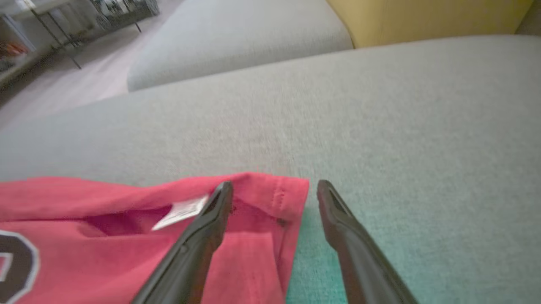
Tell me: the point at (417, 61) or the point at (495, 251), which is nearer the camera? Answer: the point at (495, 251)
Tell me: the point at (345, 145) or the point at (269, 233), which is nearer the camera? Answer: the point at (269, 233)
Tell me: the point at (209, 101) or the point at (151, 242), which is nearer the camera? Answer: the point at (151, 242)
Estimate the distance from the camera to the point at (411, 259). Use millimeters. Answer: around 121 mm
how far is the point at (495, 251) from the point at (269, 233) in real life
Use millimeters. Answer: around 135 mm
